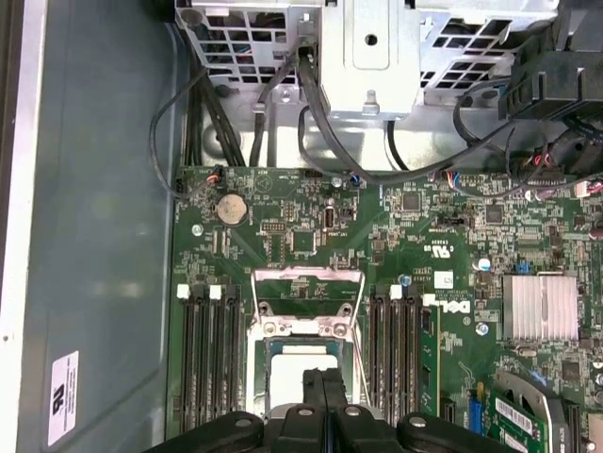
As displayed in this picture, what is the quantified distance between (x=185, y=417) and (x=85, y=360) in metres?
0.114

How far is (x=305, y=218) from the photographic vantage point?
0.841ft

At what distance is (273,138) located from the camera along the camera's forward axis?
27.5cm

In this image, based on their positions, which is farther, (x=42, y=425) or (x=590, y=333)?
(x=590, y=333)

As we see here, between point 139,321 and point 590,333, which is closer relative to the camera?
point 139,321

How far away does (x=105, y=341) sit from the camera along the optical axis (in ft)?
0.559

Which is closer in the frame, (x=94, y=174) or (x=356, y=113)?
(x=94, y=174)

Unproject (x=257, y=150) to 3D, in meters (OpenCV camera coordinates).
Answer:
(-0.030, -0.058, 0.273)

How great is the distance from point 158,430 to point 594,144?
0.350 m

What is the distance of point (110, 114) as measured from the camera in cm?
17.3

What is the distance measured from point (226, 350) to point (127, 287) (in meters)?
0.085

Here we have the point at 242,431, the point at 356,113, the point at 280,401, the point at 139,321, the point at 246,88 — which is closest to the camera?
the point at 242,431

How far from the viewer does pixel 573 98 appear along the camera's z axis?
0.611 feet

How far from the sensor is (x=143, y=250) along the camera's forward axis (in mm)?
214

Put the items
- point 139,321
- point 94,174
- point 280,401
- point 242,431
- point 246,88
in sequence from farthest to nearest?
point 246,88 → point 280,401 → point 139,321 → point 94,174 → point 242,431

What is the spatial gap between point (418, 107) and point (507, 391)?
0.198m

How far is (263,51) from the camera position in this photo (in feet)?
0.745

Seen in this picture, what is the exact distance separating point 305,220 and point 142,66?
134mm

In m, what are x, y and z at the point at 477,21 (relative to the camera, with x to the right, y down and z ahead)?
(0.091, -0.107, 0.190)

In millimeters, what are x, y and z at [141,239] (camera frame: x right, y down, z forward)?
(-89, 5, 210)

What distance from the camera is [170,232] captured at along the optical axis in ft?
0.821

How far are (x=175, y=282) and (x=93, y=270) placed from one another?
9.4cm

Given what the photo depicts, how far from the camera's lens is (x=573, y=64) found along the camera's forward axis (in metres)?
0.187
